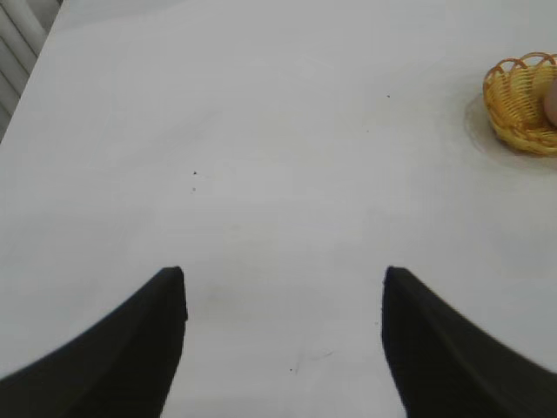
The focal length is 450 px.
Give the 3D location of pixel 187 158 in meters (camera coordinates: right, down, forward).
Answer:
(-0.092, -0.037, 0.429)

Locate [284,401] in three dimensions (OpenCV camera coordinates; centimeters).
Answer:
(0.0, 13.8, 30.6)

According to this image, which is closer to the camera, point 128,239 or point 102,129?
point 128,239

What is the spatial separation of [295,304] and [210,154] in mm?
170

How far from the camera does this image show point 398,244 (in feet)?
1.228

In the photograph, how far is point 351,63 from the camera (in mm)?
509

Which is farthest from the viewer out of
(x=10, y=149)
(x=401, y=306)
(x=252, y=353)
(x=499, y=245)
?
(x=10, y=149)

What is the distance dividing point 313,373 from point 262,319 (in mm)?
54

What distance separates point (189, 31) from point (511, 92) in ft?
1.187

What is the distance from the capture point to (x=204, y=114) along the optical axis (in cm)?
46.3

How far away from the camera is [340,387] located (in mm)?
311

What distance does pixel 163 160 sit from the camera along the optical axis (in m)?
0.427

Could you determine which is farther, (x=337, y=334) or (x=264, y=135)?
(x=264, y=135)

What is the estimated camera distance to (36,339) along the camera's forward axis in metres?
0.332

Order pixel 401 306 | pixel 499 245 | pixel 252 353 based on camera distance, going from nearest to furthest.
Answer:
1. pixel 401 306
2. pixel 252 353
3. pixel 499 245

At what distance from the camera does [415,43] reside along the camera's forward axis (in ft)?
1.733

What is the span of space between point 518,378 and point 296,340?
27.0 cm

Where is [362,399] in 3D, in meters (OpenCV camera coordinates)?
(0.053, 0.137, 0.306)

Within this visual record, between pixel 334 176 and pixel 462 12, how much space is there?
310 mm

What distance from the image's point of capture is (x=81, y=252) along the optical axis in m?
0.372

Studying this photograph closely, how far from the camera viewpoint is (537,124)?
16.34 inches

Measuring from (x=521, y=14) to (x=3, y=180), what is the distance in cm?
60.6
